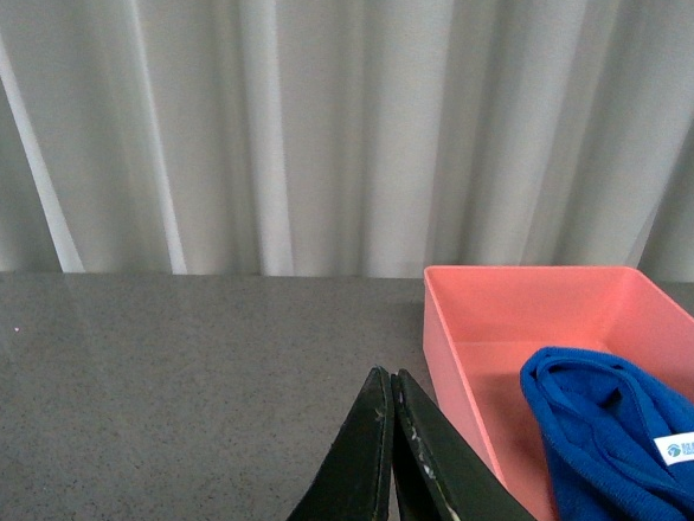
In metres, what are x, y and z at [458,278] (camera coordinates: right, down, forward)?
(0.123, 0.021, 0.522)

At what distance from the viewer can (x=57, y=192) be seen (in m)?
0.622

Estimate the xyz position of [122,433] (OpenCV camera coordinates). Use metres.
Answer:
(-0.213, 0.165, 0.435)

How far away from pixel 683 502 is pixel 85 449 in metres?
0.472

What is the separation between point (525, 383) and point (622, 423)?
0.080 meters

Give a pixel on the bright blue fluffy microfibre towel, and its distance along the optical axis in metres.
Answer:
(605, 454), 0.344 metres

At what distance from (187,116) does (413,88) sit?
0.920ft

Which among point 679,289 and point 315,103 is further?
point 679,289

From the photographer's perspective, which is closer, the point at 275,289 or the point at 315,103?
the point at 315,103

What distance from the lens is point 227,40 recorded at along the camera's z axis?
57.8 centimetres

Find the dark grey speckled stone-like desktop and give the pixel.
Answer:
(174, 390)

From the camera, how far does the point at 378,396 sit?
85 mm

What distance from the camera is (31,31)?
533 millimetres

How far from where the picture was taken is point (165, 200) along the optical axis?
0.634 m

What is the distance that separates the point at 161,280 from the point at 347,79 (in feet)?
1.242

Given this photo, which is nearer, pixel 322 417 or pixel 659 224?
pixel 322 417

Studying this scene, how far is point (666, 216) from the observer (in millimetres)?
684

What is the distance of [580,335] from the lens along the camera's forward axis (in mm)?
566

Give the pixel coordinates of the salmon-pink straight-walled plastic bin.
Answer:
[463, 342]

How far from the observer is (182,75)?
566 mm
